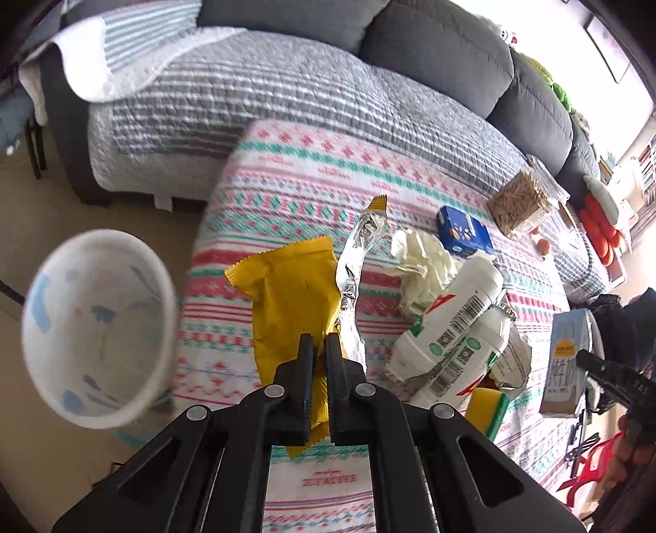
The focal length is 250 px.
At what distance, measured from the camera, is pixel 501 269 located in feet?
1.05

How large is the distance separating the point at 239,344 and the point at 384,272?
0.15 m

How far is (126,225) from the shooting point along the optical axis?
0.49 m

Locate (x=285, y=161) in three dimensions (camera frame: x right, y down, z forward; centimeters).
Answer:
(-4.2, -13.5, 27.3)

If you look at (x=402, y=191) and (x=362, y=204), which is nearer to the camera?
(x=362, y=204)

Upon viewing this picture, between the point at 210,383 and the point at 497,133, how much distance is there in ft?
3.61

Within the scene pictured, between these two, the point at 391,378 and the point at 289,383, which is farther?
the point at 391,378

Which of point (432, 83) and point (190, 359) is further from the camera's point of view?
point (432, 83)

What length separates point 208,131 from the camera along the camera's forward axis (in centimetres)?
33.0

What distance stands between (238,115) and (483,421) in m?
0.47

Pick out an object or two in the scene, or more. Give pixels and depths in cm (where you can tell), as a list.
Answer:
- yellow wrapper (293,295): 11.7 cm
- white bin (99,332)

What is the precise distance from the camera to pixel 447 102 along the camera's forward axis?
0.60m

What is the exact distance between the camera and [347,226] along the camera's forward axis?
0.837 ft

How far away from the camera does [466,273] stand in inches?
6.47

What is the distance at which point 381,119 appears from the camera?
346mm

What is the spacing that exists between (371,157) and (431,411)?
1.104 ft

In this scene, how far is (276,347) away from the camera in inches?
4.49

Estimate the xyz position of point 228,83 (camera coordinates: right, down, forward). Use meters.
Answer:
(-0.141, -0.292, 0.280)
